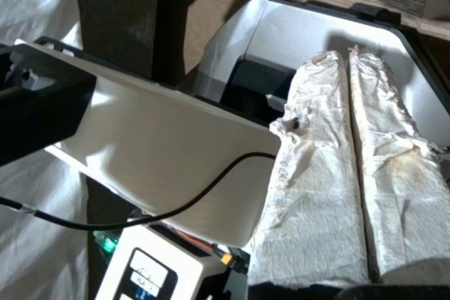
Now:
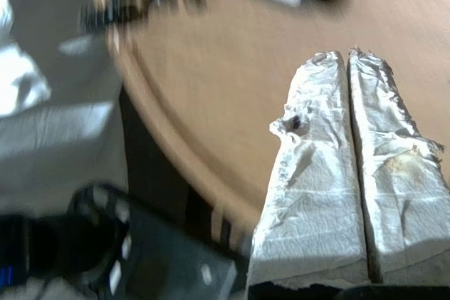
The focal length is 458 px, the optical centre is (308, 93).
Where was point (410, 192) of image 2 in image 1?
on the gripper
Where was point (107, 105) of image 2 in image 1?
out of view
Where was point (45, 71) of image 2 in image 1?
out of view
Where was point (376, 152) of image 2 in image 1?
on the gripper
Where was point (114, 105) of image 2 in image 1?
out of view
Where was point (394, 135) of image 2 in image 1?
on the gripper
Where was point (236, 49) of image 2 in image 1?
out of view
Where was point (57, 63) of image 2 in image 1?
out of view
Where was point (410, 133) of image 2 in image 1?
on the gripper
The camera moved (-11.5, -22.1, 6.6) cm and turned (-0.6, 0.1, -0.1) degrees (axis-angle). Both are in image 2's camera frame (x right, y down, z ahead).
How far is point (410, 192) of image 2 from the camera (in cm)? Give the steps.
In image 1: it moves with the camera, so can't triangulate
Depth ≈ 7.8 cm
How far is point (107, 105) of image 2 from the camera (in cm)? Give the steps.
In image 1: out of view, so can't triangulate
Depth ≈ 73.0 cm
